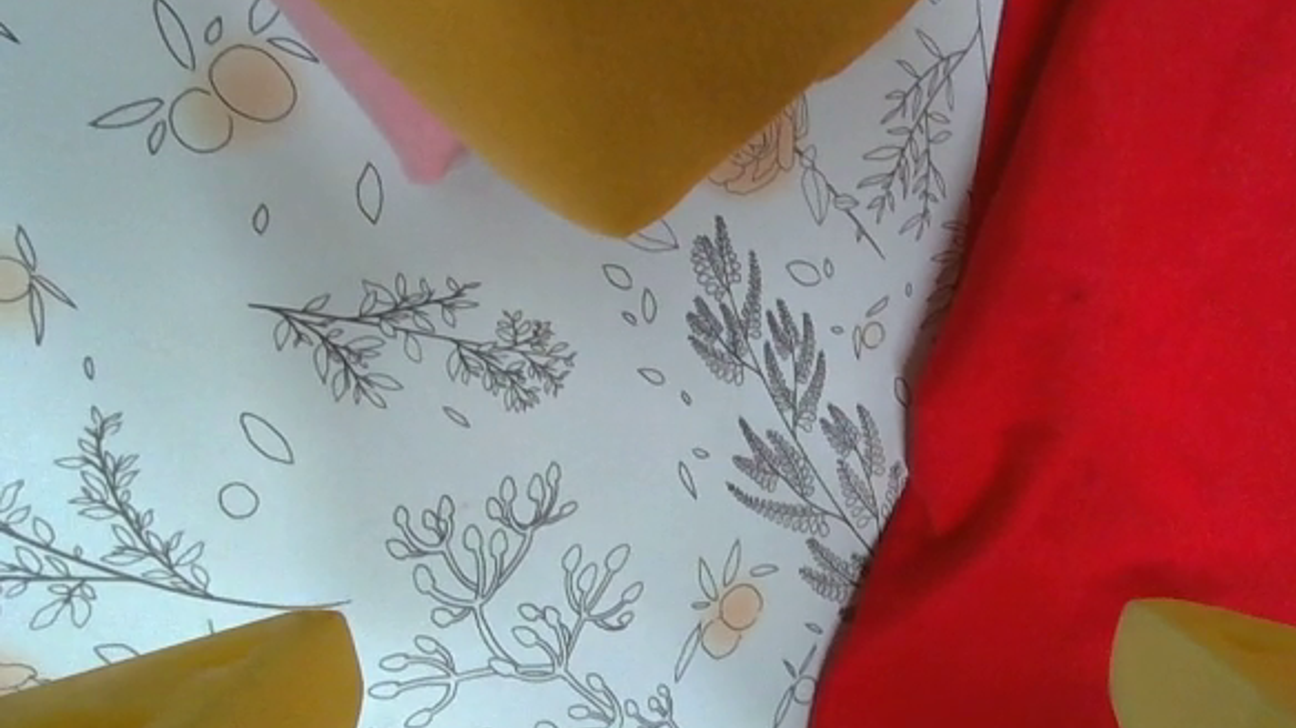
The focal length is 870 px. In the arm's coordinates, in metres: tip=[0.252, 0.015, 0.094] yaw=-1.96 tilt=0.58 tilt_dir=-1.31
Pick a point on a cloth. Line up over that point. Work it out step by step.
Cloth: pixel (1170, 391)
Spot straight below the gripper: (533, 465)
Gap right in the image ≈ 0.167 m
Gap up in the image ≈ 0.001 m
Image right, in the arm's axes = (cos(yaw), sin(yaw)) = (cos(-1.96), sin(-1.96)) = (-0.379, -0.925)
Image up, in the arm's axes = (-sin(yaw), cos(yaw)) = (0.925, -0.379)
Move = gap right · image right + gap up · image up = 0.167 · (-0.379, -0.925) + 0.001 · (0.925, -0.379) = (-0.062, -0.155) m
Goal = tip + move = (0.252, 0.015) + (-0.062, -0.155) = (0.190, -0.140) m
Distance to move = √((-0.062)² + (-0.155)²) = 0.167 m
Lined up before moving (within 0.02 m)? 0.167 ≥ 0.02, so no
